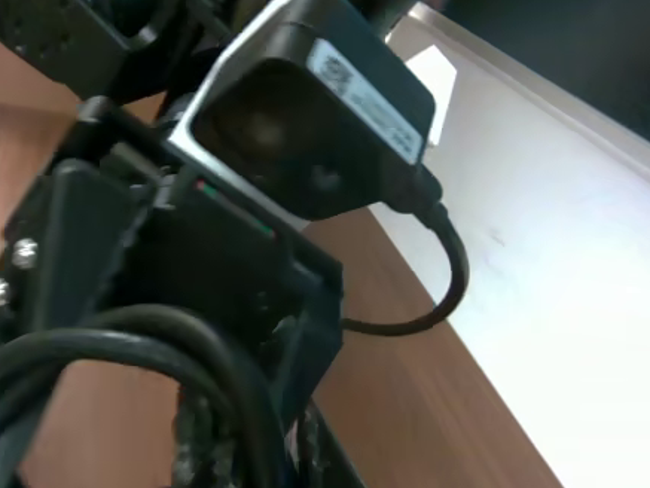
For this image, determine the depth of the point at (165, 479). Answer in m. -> Roughly 0.460 m.
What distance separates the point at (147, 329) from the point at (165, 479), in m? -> roughly 0.448 m
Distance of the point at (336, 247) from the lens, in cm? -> Somewhere near 90.8 cm.
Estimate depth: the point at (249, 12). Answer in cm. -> Approximately 17.2 cm.
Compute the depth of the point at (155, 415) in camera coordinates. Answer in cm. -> That's 50.7 cm.
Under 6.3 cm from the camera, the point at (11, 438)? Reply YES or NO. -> NO
